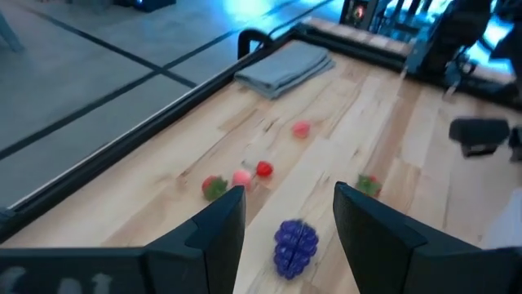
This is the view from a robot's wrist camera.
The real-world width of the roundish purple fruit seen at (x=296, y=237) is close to 4.5 centimeters.
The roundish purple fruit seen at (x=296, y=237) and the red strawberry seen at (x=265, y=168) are 12.6 centimeters apart.
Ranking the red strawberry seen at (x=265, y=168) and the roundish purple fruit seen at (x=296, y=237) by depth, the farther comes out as the red strawberry.
